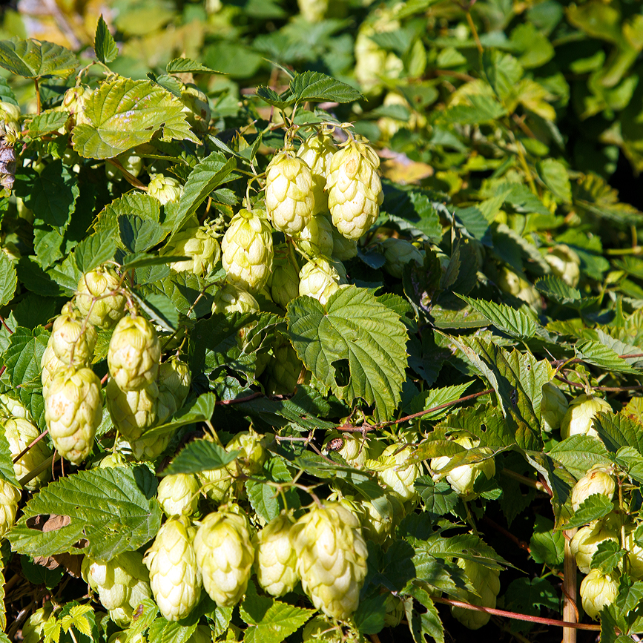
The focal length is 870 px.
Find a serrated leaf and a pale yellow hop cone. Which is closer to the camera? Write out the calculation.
Serrated leaf: at (352, 345), depth: about 35.1 cm
Pale yellow hop cone: at (331, 558), depth: about 27.9 cm
Depths: 27.9 < 35.1
Answer: pale yellow hop cone
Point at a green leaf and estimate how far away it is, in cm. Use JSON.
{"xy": [102, 509], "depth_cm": 33.0}
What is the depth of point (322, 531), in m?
0.282
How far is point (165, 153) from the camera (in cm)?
41.1
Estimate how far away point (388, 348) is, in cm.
34.9
